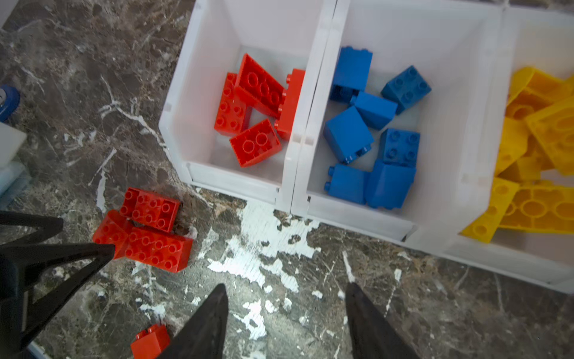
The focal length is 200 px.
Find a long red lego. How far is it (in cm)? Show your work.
Location: (258, 89)
Edge pixels: (246, 103), (270, 75)
Size in pixels = √((270 - 246)² + (103 - 75)²) = 37 px
Physical size ≈ 3.8 cm
Depth = focal length · physical size / size in pixels = 200 · 3.8 / 37 = 20.5 cm
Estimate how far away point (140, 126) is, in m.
0.259
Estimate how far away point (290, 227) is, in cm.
22.6
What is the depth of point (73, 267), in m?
0.249
